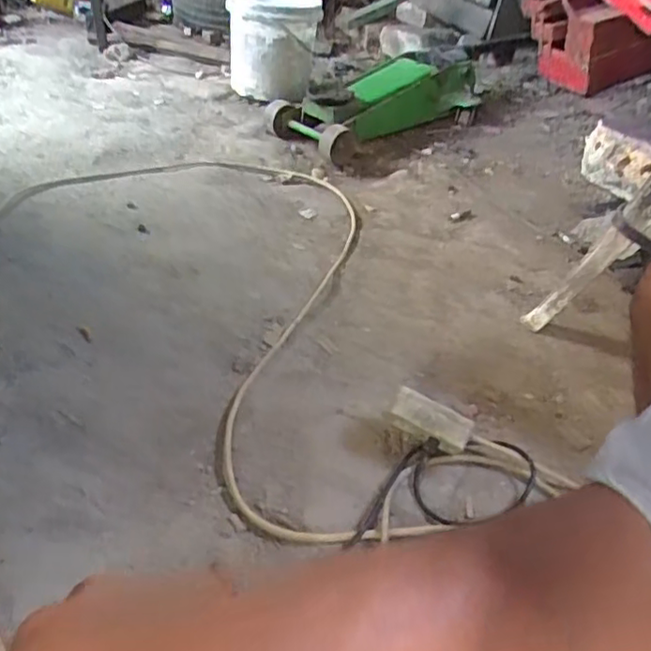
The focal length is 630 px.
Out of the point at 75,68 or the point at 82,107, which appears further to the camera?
the point at 75,68

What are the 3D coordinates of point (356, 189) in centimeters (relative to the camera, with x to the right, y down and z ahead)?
(7.1, -31.0, 143.3)

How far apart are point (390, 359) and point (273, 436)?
0.239 metres

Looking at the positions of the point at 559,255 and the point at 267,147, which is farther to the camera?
the point at 267,147

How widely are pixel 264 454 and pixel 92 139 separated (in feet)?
3.311

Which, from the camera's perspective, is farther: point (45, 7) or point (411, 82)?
point (45, 7)

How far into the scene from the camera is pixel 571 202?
1.447 meters

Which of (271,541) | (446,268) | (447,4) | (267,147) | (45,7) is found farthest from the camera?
(45,7)

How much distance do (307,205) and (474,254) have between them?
1.174 ft

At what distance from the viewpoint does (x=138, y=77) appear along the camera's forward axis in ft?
6.060

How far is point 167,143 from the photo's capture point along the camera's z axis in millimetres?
1483

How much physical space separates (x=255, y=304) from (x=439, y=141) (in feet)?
2.620

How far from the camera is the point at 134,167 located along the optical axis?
54.51 inches

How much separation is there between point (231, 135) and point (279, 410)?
931 millimetres

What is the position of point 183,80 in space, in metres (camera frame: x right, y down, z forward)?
(-0.412, -0.711, 1.831)

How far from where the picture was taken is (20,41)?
76.17 inches

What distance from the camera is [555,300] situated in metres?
1.026

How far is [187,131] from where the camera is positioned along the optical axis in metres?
1.554

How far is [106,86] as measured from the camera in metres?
1.761

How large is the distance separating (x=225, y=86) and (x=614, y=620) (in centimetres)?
181.0

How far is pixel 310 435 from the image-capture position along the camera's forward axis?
0.833 m

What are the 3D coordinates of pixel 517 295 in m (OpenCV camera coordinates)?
(0.352, -0.054, 1.159)

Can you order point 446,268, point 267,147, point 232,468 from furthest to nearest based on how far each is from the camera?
point 267,147 > point 446,268 > point 232,468
